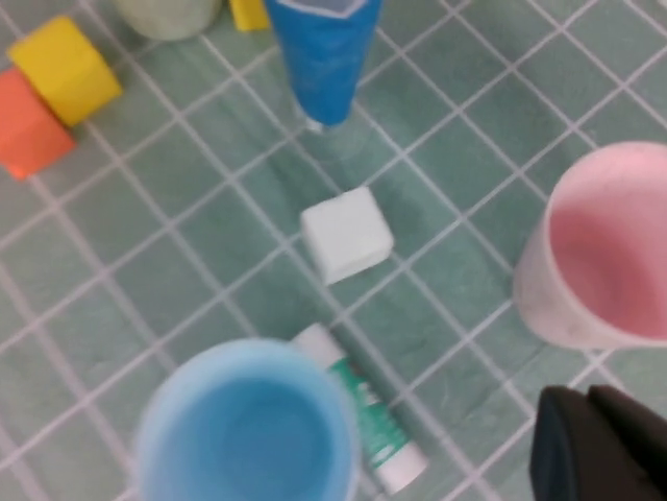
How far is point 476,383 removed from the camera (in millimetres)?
321

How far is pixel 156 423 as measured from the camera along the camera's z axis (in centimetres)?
23.2

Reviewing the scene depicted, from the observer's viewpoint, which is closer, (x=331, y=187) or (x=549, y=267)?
(x=549, y=267)

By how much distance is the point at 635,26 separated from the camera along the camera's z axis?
0.383m

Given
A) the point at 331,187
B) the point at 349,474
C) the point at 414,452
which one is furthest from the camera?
the point at 331,187

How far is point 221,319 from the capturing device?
0.329 meters

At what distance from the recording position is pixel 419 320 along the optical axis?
328 millimetres

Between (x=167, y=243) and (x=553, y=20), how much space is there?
26.6cm

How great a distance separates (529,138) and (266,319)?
7.14 inches

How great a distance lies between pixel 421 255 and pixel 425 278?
0.013 meters

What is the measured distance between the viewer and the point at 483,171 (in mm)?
355

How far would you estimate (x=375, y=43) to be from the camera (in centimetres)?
37.5

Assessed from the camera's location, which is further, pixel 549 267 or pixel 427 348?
pixel 427 348

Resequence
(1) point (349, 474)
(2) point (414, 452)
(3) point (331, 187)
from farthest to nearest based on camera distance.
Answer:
(3) point (331, 187) > (2) point (414, 452) > (1) point (349, 474)

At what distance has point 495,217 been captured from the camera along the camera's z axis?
13.62 inches

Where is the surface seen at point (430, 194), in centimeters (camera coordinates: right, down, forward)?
(5.8, -3.6, 34.9)

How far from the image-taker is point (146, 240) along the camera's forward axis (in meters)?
0.342

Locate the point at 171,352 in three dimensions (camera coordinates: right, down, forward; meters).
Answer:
(-0.079, 0.047, 0.325)

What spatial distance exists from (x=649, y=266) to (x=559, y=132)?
0.096 meters

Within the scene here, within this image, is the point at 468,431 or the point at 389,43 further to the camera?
the point at 389,43

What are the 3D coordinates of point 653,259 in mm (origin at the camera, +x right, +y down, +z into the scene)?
(158, 0, 305)

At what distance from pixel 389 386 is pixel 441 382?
0.088 ft

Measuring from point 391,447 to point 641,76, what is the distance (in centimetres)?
26.1
